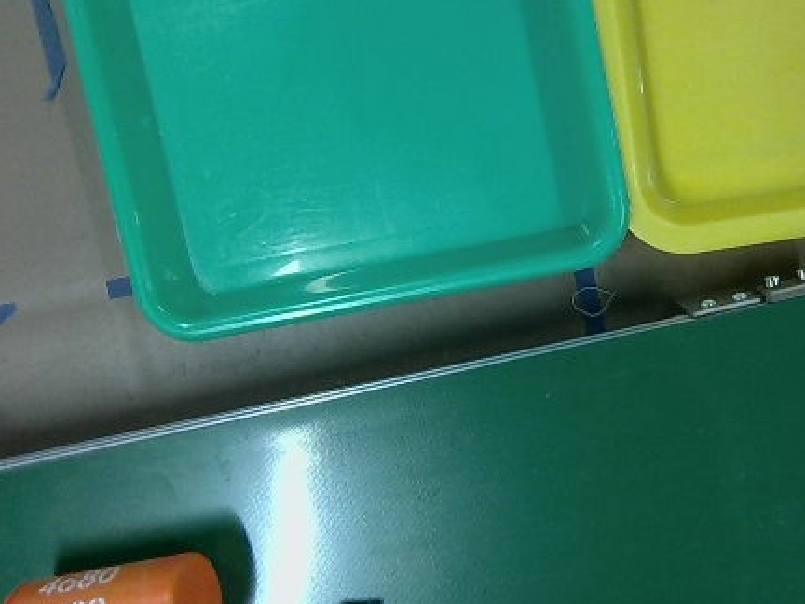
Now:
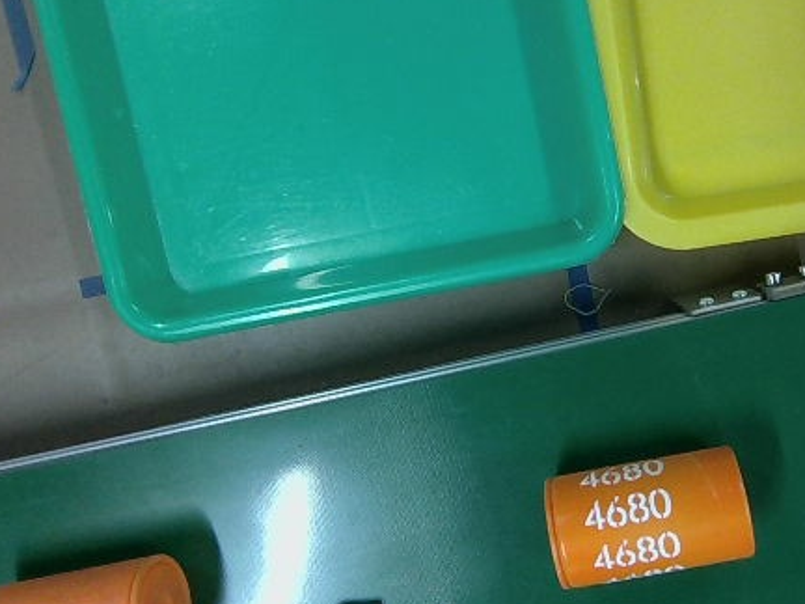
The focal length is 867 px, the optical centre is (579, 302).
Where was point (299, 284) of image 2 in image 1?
[316, 286]
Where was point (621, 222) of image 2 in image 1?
[626, 227]
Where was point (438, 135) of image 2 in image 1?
[451, 143]
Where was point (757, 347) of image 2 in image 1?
[756, 348]
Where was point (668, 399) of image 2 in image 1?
[670, 397]
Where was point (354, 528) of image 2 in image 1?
[370, 519]
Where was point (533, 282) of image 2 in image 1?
[542, 284]
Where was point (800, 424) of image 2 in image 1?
[797, 421]
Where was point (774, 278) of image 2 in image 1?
[773, 281]
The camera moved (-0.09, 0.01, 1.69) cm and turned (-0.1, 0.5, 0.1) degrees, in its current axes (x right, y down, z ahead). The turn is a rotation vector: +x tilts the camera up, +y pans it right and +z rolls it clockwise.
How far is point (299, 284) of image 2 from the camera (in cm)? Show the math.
Same point in image 1: (316, 286)
Lens distortion: small
With the camera's turn undone = (316, 286) rotated by (0.1, -0.5, -0.1) degrees = (308, 285)
Disparity in x = 308 - 299 = 9 px, too small to triangulate
Depth ≈ 42.9 cm
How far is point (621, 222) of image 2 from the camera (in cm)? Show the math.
Same point in image 1: (626, 227)
Lens distortion: small
With the camera's turn undone = (626, 227) rotated by (0.1, -0.5, -0.1) degrees = (618, 225)
Disparity in x = 618 - 621 = -3 px, too small to triangulate
Depth ≈ 40.4 cm
